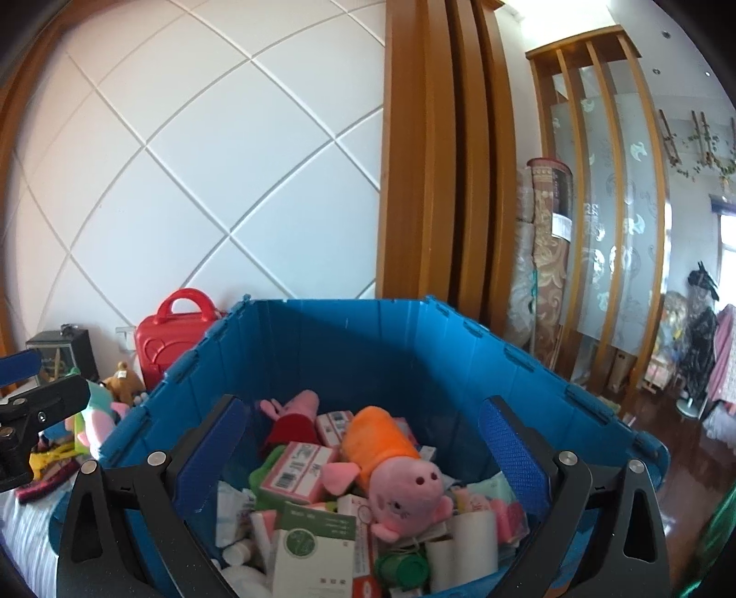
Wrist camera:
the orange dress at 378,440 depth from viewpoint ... 31 cm.
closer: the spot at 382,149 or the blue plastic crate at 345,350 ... The blue plastic crate at 345,350.
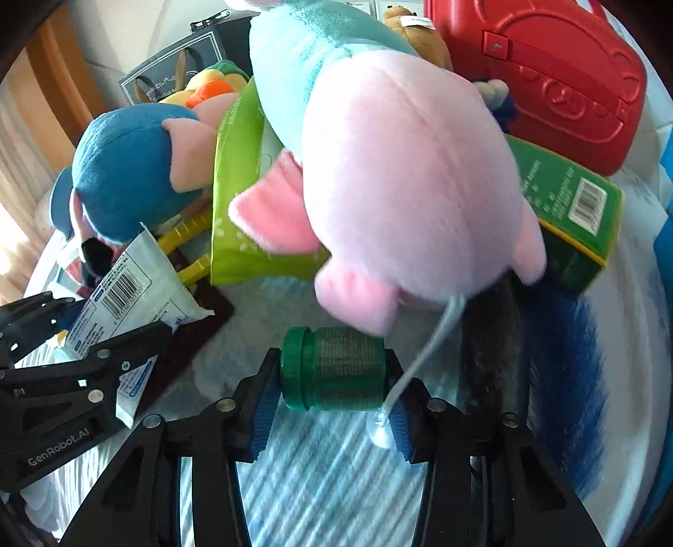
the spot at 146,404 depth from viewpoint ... 13 cm.
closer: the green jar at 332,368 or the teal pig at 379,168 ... The teal pig.
